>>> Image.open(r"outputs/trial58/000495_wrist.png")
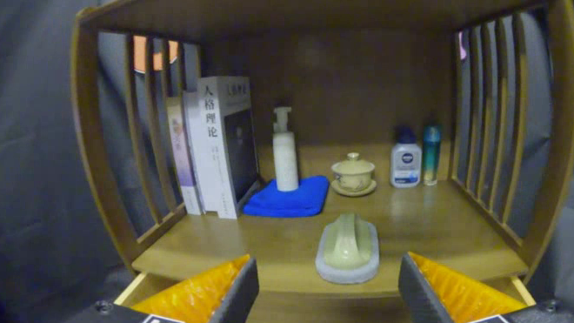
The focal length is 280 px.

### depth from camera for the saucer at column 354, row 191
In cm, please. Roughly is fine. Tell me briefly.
That's 52 cm.

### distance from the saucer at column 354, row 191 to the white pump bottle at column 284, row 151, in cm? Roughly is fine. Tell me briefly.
Just about 16 cm.

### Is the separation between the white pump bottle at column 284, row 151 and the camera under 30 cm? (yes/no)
no

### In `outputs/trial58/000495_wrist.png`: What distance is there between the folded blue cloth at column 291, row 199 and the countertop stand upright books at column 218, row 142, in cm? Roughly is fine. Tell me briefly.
Estimated: 18 cm.

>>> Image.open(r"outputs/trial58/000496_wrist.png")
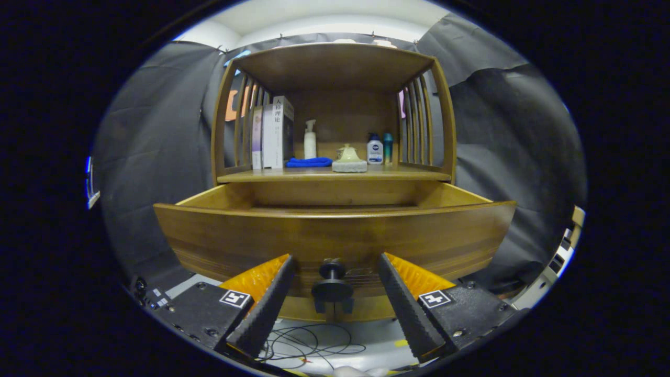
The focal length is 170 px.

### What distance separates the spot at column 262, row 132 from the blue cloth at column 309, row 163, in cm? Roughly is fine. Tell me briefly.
About 20 cm.

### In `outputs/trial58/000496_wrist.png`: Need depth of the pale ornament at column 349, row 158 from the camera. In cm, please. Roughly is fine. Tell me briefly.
35 cm, roughly.

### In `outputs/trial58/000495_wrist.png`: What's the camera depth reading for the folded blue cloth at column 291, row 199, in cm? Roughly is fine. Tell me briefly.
About 52 cm.

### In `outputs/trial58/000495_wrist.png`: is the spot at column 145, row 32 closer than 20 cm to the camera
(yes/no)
no

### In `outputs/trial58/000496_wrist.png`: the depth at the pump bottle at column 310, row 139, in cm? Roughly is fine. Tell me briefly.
It's roughly 60 cm from the lens.

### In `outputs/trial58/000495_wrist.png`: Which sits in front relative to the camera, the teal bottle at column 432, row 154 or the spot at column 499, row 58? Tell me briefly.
The spot at column 499, row 58, it seems.

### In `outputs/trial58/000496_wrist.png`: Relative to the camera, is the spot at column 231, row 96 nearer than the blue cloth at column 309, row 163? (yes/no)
no

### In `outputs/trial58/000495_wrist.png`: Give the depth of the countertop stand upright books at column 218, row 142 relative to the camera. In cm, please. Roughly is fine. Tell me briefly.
Around 45 cm.

